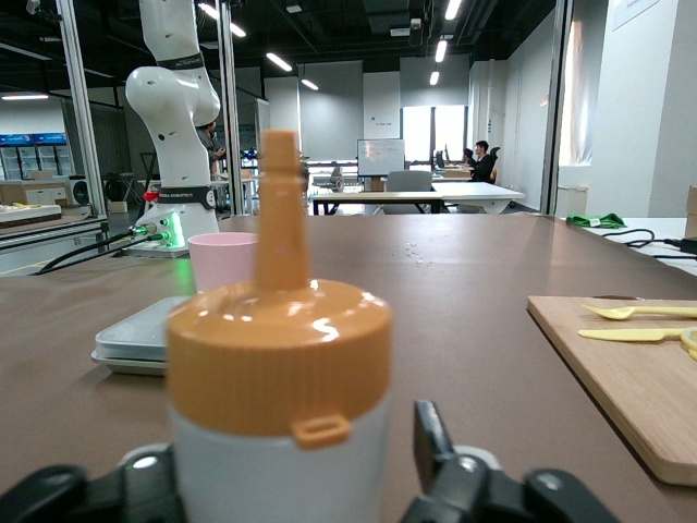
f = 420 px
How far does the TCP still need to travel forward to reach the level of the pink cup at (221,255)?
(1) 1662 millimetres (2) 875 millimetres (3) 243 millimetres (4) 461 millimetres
(3)
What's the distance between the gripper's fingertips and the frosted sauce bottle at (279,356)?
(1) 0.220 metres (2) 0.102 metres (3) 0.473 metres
(2)
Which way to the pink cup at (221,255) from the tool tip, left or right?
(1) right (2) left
(2)
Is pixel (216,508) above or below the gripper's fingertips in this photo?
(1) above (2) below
(2)
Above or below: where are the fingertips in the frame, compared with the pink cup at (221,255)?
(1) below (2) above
(1)
